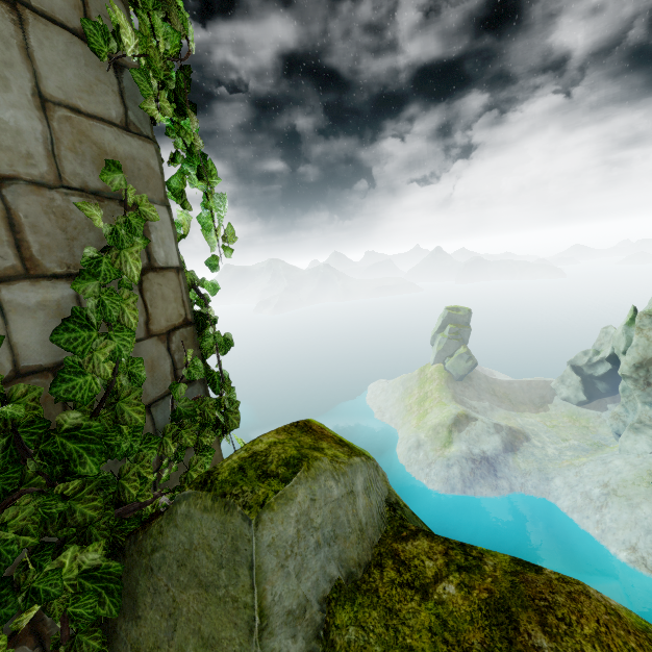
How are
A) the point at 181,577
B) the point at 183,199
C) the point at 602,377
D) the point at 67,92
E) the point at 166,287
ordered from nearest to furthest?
the point at 181,577, the point at 67,92, the point at 166,287, the point at 183,199, the point at 602,377

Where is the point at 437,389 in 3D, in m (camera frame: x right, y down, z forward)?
(26.38, 14.94, 78.50)

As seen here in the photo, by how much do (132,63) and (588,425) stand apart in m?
87.3

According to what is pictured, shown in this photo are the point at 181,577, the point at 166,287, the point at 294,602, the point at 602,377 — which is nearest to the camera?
the point at 294,602

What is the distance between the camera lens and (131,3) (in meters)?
2.05

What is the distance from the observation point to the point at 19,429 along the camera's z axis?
115 cm

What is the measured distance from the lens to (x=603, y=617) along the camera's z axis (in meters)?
1.13

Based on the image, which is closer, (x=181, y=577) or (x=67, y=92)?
(x=181, y=577)

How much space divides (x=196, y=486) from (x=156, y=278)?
117cm

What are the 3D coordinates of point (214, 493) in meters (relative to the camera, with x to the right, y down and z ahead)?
(-0.40, 0.60, 1.20)

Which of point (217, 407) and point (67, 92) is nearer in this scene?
point (67, 92)

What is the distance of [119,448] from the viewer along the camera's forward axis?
1.51 m

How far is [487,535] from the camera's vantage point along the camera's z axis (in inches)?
1987

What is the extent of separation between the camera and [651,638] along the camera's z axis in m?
1.12

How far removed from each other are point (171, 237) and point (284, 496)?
63.0 inches

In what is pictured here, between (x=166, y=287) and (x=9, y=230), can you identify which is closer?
(x=9, y=230)

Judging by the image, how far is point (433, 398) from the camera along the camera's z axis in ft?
253

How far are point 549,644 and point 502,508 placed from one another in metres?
65.5

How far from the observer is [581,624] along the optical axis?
1102 millimetres

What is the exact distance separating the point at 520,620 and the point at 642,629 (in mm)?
433

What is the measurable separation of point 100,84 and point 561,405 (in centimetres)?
9112

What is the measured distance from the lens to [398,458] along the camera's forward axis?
2697 inches

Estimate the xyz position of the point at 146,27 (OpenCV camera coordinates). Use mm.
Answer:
(-831, -1378, 1547)
